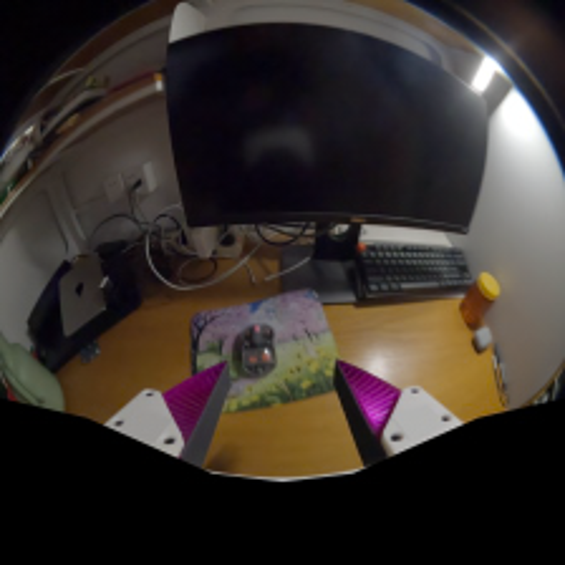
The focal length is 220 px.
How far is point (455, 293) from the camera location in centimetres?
44.3

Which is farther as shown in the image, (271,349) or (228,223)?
(271,349)

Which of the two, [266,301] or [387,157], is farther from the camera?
[266,301]

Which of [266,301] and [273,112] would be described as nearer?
[273,112]

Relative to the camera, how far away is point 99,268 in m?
0.444

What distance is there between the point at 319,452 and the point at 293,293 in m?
0.311

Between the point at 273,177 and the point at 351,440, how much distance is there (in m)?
0.412

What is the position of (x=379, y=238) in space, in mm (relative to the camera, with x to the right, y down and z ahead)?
(247, -111, 519)

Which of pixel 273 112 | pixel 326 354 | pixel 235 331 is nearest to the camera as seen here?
pixel 273 112

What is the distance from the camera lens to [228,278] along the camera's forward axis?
50.6 cm

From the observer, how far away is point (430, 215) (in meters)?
0.324

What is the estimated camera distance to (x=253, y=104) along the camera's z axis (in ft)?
0.687

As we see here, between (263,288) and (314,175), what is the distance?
0.273 meters

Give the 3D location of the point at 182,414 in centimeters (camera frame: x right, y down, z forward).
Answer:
(-4.9, 6.5, 8.5)

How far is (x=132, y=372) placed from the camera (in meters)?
0.332

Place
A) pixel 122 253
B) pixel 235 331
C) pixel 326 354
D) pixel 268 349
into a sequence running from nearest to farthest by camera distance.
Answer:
pixel 268 349, pixel 326 354, pixel 235 331, pixel 122 253

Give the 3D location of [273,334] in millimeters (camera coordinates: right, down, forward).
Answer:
(-17, 94, 389)

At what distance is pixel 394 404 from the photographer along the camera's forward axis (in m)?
0.088

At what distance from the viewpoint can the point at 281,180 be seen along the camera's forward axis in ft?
0.946

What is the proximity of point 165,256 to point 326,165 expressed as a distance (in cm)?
48.9

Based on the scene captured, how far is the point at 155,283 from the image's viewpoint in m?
0.495

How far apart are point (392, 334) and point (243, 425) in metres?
0.324

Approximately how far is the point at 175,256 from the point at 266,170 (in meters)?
0.400
